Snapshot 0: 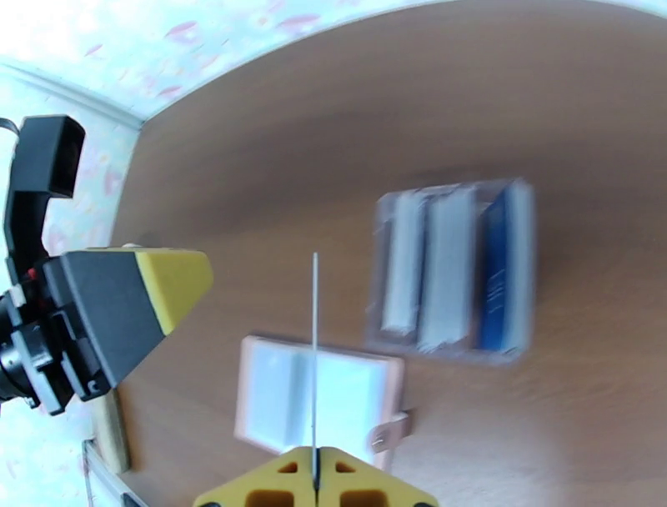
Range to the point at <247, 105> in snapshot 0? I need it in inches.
17

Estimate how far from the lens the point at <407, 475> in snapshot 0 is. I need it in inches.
9

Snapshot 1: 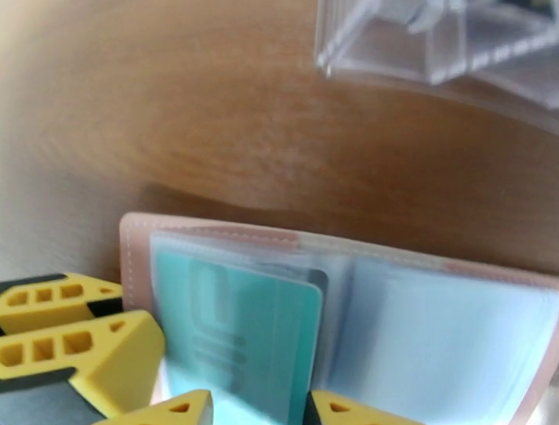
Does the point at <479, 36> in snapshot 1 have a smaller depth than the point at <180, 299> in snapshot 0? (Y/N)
Y

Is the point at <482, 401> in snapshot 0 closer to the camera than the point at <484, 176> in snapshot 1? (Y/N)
N

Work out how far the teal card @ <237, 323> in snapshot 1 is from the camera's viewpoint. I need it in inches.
4

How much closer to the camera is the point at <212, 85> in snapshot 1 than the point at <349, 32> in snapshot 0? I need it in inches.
10

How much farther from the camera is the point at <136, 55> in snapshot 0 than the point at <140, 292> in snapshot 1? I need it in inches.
14

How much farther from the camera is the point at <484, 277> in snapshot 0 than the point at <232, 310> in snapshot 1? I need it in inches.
4

